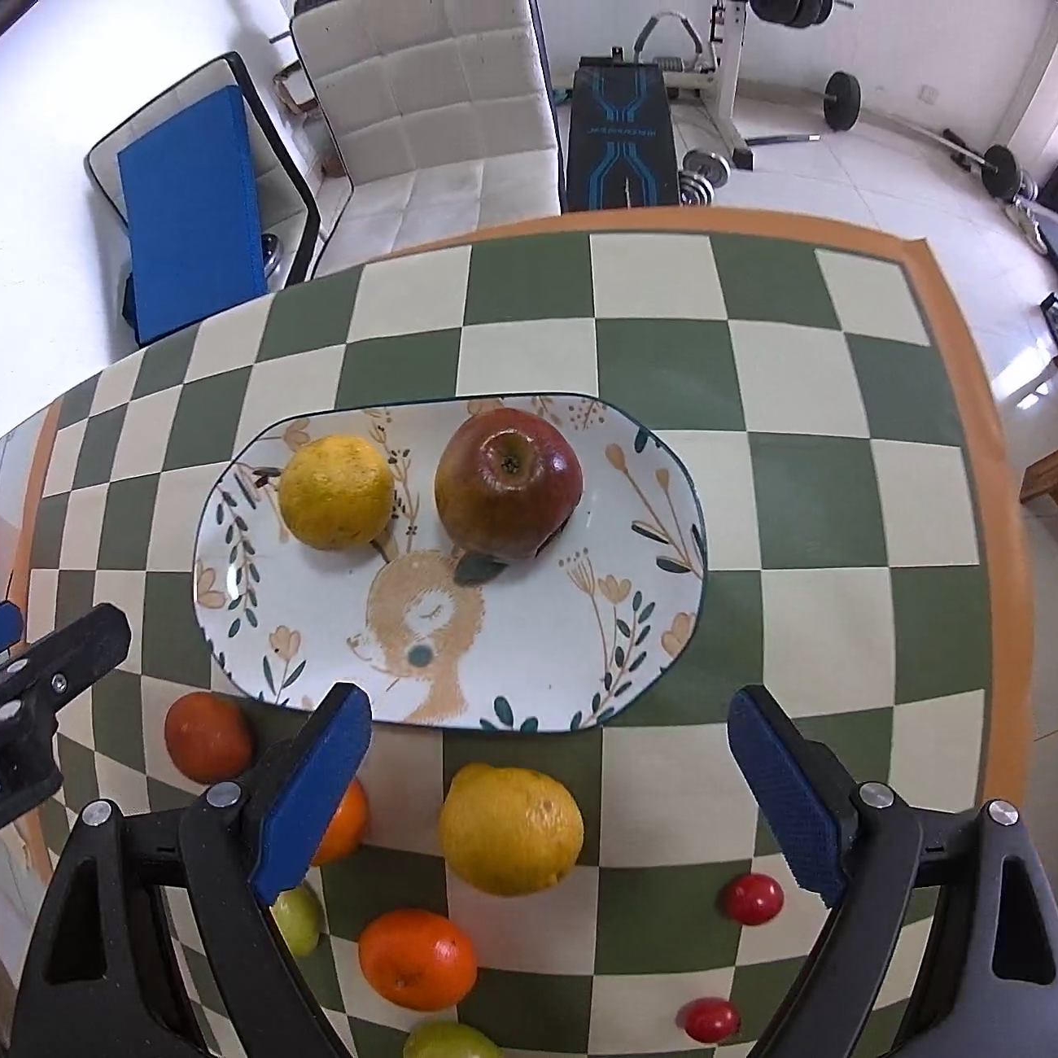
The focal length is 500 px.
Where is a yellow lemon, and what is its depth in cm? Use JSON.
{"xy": [511, 831], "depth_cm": 17.2}
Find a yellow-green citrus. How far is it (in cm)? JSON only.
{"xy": [338, 491], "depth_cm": 20.4}
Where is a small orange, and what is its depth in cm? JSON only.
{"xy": [417, 959], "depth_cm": 17.2}
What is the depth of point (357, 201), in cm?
71.1
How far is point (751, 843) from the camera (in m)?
0.206
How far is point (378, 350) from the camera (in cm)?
28.1
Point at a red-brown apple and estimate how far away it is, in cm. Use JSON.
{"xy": [509, 483], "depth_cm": 18.9}
